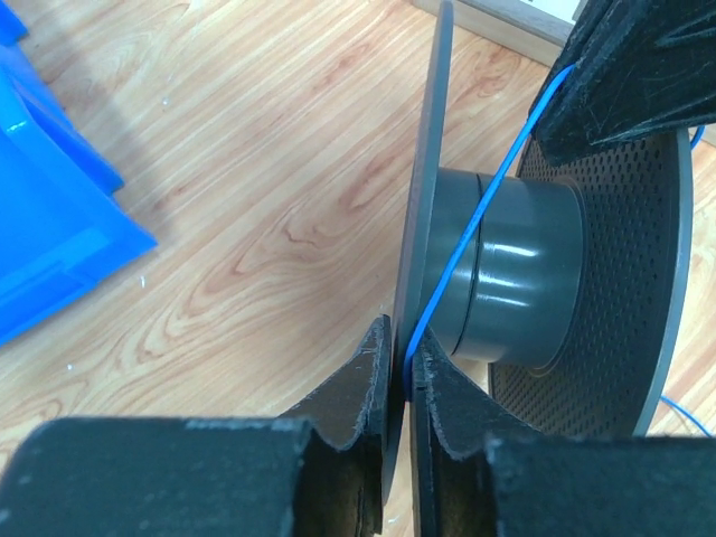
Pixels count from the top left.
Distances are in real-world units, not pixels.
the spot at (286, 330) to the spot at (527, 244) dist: 181 mm
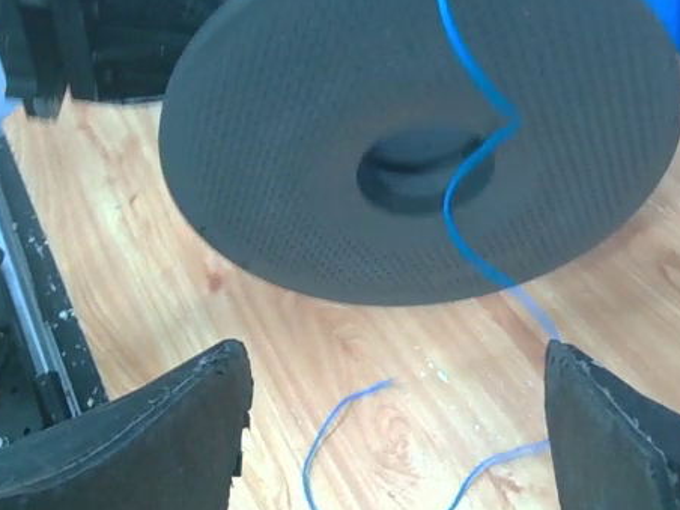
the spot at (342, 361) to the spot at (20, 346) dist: 287 mm
